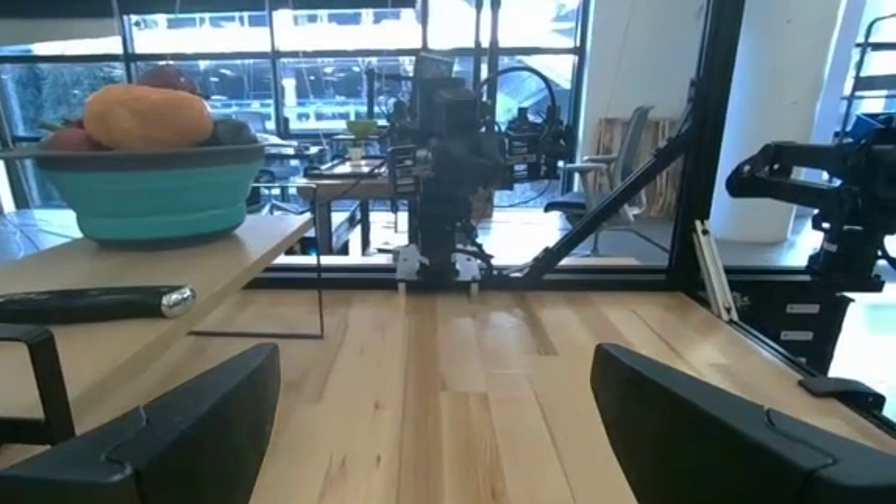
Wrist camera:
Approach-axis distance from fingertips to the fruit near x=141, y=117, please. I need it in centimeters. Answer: 28.3 centimeters.
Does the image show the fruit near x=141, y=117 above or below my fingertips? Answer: Above.
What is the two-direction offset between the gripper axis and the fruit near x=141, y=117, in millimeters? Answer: 198 millimeters left, 41 millimeters up.
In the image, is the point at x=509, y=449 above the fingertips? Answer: No.
